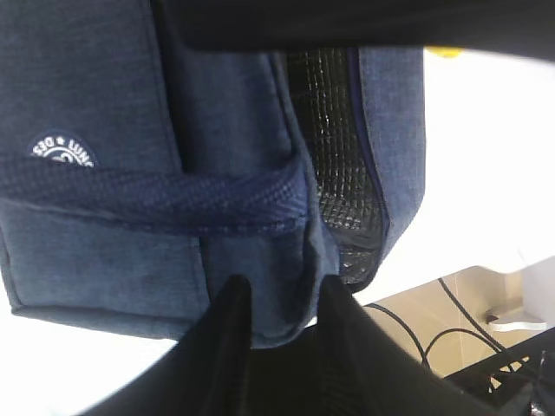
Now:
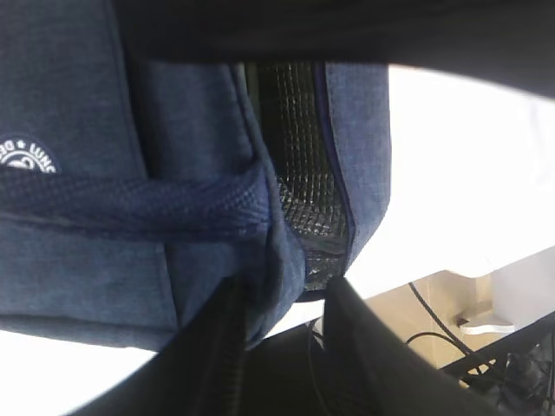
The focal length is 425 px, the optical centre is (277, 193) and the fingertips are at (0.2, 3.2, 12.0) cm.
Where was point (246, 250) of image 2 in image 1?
[283, 245]
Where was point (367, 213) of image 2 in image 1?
[401, 206]
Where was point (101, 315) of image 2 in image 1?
[137, 307]
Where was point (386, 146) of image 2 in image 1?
[421, 138]
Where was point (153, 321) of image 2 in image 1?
[188, 314]
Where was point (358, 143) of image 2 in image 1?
[392, 135]
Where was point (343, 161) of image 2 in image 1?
[377, 154]
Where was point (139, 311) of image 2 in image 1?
[174, 303]
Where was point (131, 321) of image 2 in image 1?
[166, 313]
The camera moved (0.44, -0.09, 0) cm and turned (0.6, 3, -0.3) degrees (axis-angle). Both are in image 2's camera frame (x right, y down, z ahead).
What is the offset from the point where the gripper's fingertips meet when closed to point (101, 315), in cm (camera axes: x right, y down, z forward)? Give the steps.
Match in image 1: (137, 307)
Lens distortion: small, but the shift is too small to rely on once the turn is undone
Estimated depth ≈ 18.0 cm
Right of the camera = (x − centre x) × depth ÷ focal length = (101 − 277) × 18.0 ÷ 425 = -7.5 cm
Down from the camera = (y − centre y) × depth ÷ focal length = (315 − 193) × 18.0 ÷ 425 = 5.2 cm
From the fingertips = (right, down, depth) − fingertips = (-7.5, 5.2, 18.0) − (0.2, 3.2, 12.0) = (-7.7, 2.0, 6.0) cm
Is that point where the fingertips would close? no
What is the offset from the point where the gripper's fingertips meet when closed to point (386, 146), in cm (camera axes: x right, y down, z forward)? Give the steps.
Match in image 1: (421, 138)
Lens distortion: small, but the shift is too small to rely on once the turn is undone
Estimated depth ≈ 21.2 cm
Right of the camera = (x − centre x) × depth ÷ focal length = (386 − 277) × 21.2 ÷ 425 = 5.4 cm
Down from the camera = (y − centre y) × depth ÷ focal length = (146 − 193) × 21.2 ÷ 425 = -2.3 cm
From the fingertips = (right, down, depth) − fingertips = (5.4, -2.3, 21.2) − (0.2, 3.2, 12.0) = (5.2, -5.5, 9.2) cm
Is that point where the fingertips would close? no
